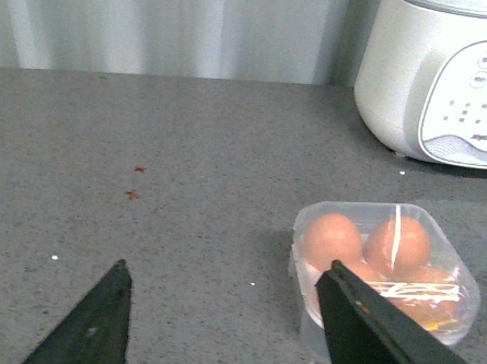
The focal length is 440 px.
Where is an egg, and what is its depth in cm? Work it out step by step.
Pixel: (331, 238)
Edges: (303, 249), (359, 233)
Apparent size = √((359 − 303)² + (249 − 233)²) = 58 px
True size ≈ 4.0 cm
Depth = focal length × true size / apparent size = 440 × 4.0 / 58 = 30.3 cm
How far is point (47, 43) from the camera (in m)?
0.690
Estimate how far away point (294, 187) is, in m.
0.447
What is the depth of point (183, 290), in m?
0.324
